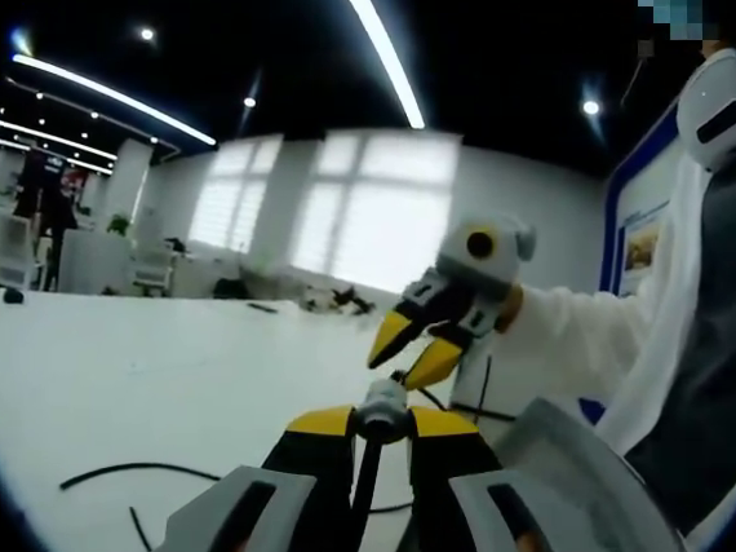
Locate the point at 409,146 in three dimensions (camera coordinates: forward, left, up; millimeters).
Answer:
(2486, -405, 1285)

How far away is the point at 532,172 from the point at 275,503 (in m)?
2.73

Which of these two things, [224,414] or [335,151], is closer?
[224,414]

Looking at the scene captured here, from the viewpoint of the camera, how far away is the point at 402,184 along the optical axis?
97.65 inches

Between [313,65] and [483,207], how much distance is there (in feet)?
6.97

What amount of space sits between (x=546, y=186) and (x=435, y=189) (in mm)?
1061

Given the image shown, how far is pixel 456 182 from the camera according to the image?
7.577 feet

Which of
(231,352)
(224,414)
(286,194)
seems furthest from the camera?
(286,194)

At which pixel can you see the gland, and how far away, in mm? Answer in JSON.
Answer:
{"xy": [385, 413], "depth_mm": 96}

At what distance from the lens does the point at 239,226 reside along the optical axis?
3120mm

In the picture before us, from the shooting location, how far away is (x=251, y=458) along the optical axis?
1.066 ft

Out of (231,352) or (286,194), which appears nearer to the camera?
(231,352)

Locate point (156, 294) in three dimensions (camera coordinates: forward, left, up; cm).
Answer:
(241.1, 238.6, -17.9)

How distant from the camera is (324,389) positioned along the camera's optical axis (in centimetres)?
65.4

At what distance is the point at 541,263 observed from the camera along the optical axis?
6.576 ft

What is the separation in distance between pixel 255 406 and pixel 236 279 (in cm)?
134.4

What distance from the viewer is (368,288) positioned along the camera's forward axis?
8.244 feet

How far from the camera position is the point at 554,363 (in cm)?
26.8
